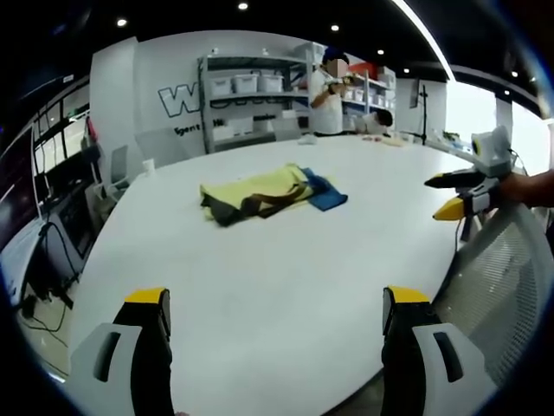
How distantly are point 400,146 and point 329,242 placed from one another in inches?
51.49

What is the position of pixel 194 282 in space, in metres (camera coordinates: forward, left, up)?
(0.226, 0.123, -0.107)

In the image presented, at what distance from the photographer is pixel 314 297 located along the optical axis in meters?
0.204

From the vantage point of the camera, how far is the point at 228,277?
238 millimetres

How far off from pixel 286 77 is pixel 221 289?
340.6cm

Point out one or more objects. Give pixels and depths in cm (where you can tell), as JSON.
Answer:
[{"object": "person", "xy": [327, 100]}, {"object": "paper cup", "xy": [149, 166], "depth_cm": 74.4}, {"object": "shelves", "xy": [251, 95], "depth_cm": 192.6}, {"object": "yellow template", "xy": [260, 184], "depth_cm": 48.5}, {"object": "white table", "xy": [260, 277], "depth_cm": 23.8}]

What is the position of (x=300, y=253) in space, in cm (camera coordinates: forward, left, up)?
(27.7, -3.1, -7.1)

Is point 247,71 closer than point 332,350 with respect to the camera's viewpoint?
No

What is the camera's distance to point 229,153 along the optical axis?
0.996 m

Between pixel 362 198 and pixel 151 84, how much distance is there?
2882mm

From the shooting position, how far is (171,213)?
410 millimetres

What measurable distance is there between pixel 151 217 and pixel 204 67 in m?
2.036

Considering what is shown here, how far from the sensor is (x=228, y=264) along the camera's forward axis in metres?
0.261

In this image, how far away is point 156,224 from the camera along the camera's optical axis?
1.203 feet

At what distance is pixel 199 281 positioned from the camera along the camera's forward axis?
0.230m

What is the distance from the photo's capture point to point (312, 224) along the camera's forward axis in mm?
345

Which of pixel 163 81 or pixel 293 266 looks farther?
pixel 163 81

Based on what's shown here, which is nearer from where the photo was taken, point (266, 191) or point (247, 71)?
point (266, 191)
